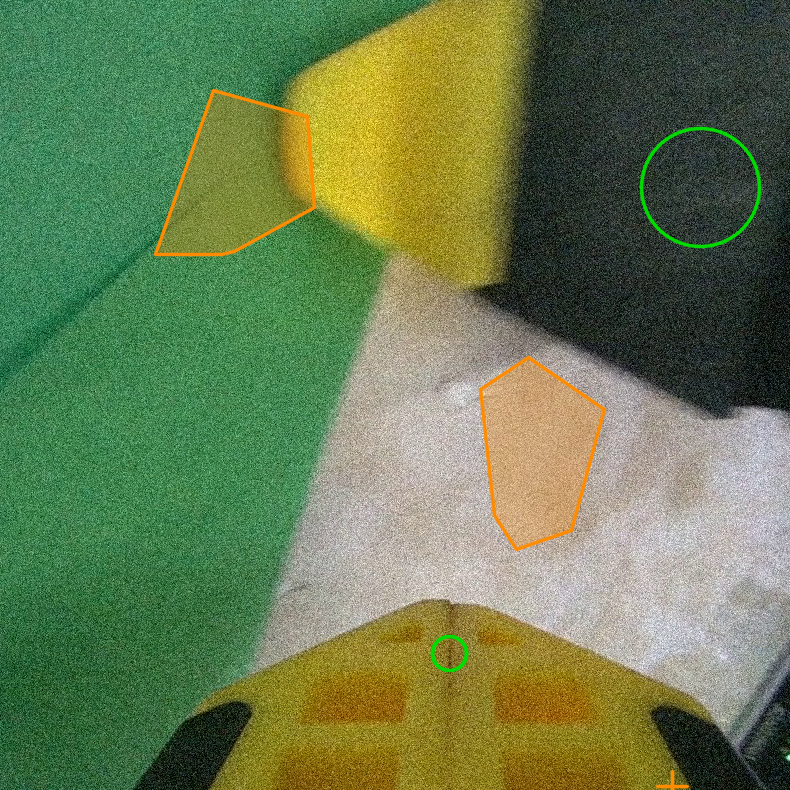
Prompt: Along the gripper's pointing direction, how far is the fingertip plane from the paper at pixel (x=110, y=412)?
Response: 0.6cm

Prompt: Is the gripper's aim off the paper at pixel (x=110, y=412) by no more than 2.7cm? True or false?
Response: False

